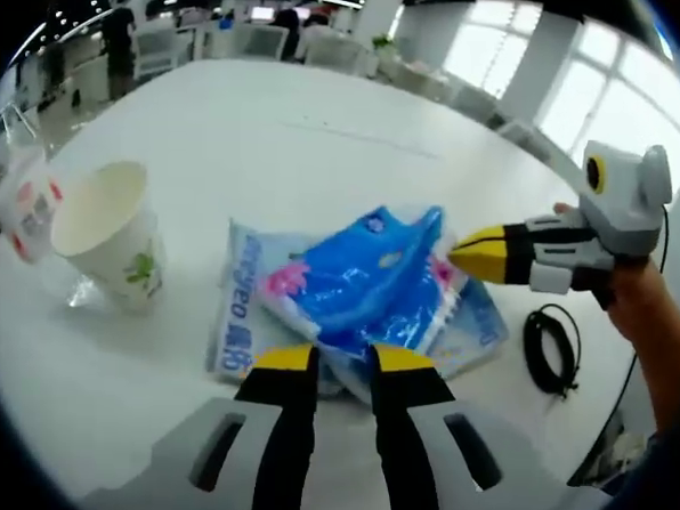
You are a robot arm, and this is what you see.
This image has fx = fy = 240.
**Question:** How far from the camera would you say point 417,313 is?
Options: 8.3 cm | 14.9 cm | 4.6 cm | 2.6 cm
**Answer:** 14.9 cm

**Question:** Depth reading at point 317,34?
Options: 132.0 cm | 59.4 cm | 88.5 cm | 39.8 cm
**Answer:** 132.0 cm

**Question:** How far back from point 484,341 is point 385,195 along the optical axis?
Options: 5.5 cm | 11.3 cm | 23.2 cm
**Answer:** 11.3 cm

